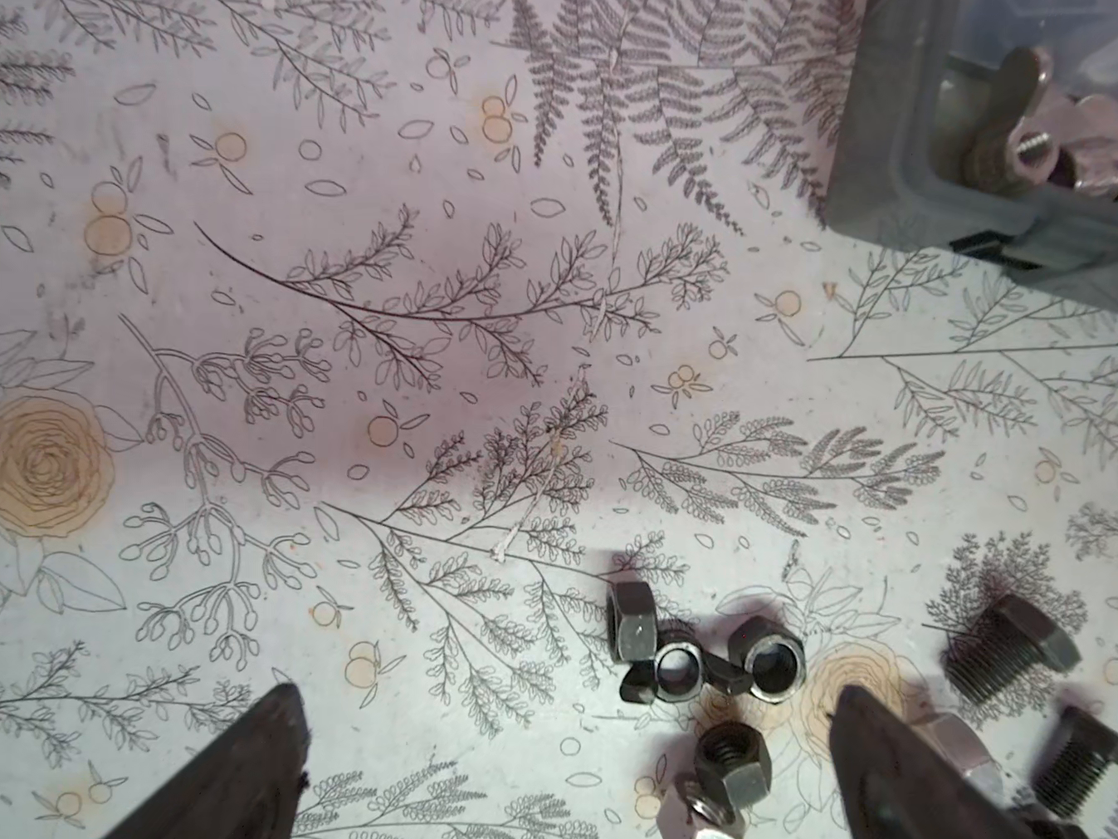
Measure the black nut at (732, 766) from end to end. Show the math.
True size ≈ 2.2 cm
Endpoints: (699, 783), (767, 749)
Apparent size = √((767 - 699)² + (783 - 749)²) = 76 px
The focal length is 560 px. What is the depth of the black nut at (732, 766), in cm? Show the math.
Distance = focal length · true size / apparent size = 560 · 2.2 / 76 = 16.2 cm
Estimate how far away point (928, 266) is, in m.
0.19
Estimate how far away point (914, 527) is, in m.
0.19
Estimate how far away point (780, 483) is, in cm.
18.5
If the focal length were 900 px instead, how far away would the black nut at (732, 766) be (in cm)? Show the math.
Distance = focal length · true size / apparent size = 900 · 2.2 / 76 = 26.1 cm
